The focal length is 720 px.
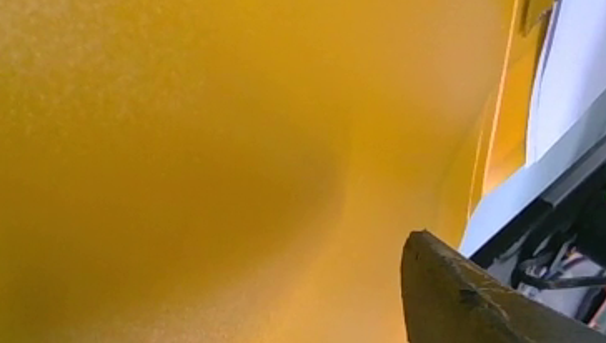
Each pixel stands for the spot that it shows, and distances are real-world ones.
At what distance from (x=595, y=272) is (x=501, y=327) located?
0.60 metres

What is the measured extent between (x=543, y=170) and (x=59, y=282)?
0.41m

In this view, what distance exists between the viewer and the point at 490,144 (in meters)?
0.34

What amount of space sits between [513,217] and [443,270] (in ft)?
1.27

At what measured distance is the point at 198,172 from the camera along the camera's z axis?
16.2 cm

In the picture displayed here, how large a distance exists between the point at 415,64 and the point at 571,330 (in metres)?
0.15

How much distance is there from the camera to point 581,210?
1.947ft

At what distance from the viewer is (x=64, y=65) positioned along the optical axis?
0.12 m

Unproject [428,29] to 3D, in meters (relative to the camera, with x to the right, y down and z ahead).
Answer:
(0.040, -0.046, 0.236)

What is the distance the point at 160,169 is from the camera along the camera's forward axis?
0.15 m

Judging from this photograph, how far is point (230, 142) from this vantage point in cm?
16.9

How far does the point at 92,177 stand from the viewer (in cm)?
13.6

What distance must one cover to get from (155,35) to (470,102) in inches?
7.33

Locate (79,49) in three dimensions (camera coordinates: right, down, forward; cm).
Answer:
(-3.9, -2.1, 12.1)

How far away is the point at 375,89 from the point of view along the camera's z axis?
0.737ft

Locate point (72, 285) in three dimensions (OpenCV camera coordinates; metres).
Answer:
(-0.042, 0.021, 0.127)

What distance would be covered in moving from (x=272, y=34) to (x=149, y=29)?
0.04 metres

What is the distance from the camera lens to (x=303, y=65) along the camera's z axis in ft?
0.60
